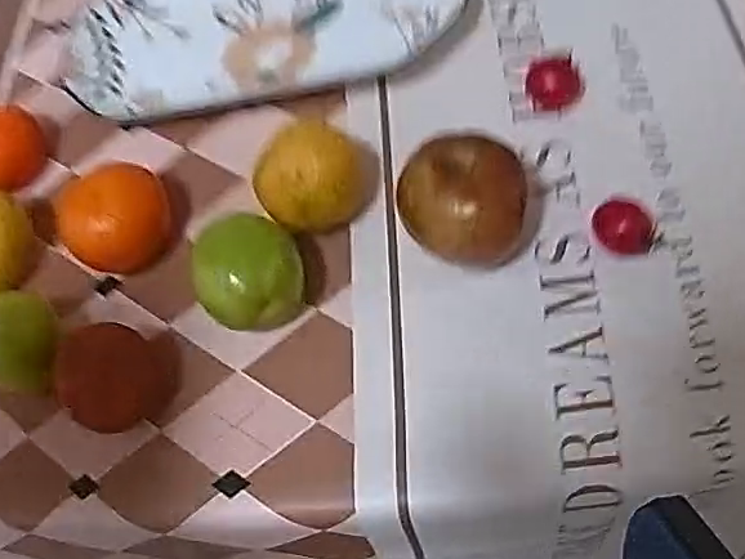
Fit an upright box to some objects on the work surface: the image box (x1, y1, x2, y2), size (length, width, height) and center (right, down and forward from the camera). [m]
brown round fruit: [396, 133, 530, 267], [0.060, 0.051, 0.053], [0.044, -0.032, 0.377] m
small red fruit: [592, 197, 657, 255], [0.032, 0.022, 0.016], [0.124, -0.024, 0.378] m
brown round fruit: [53, 322, 168, 434], [0.050, 0.045, 0.045], [-0.122, 0.054, 0.374] m
green apple: [191, 213, 305, 330], [0.050, 0.048, 0.046], [-0.056, 0.002, 0.385] m
yellow lemon: [253, 120, 369, 233], [0.050, 0.048, 0.044], [-0.029, -0.047, 0.407] m
small red fruit: [523, 53, 584, 113], [0.031, 0.024, 0.016], [0.101, -0.106, 0.426] m
orange fruit: [54, 162, 173, 274], [0.060, 0.049, 0.048], [-0.137, -0.027, 0.417] m

